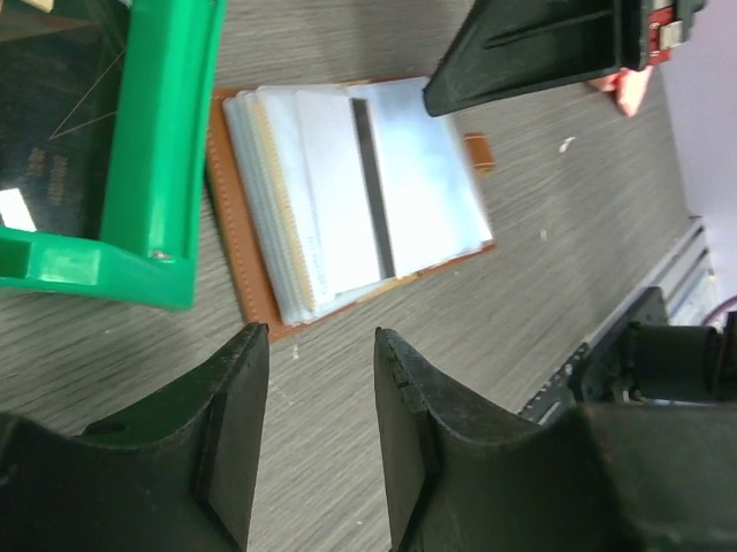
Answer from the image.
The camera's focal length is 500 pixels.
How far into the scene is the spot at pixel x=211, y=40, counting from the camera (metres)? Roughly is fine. I'd say 0.16 metres.
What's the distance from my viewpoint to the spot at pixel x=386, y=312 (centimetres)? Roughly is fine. Close to 26 centimetres.
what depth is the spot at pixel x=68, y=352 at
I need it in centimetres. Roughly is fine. About 15 centimetres.
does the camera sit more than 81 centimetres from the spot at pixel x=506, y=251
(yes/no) no
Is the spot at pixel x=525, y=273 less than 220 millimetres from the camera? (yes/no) no
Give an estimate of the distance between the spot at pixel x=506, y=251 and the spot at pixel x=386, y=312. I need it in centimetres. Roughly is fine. Around 12 centimetres, point to point.
